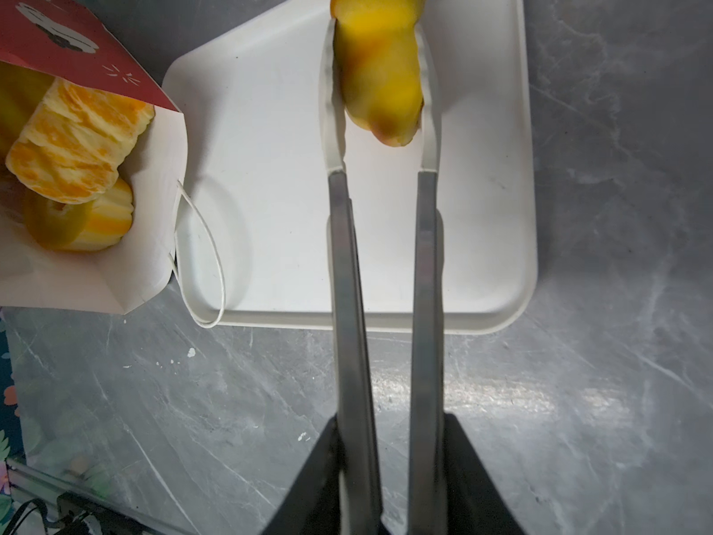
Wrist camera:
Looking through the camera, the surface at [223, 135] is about 27.5 cm away.
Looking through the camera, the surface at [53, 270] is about 33.2 cm away.
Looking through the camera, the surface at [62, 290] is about 33.0 cm away.
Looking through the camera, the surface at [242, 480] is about 31.1 cm away.
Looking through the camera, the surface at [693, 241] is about 12.8 cm away.
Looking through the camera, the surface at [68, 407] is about 48.2 cm away.
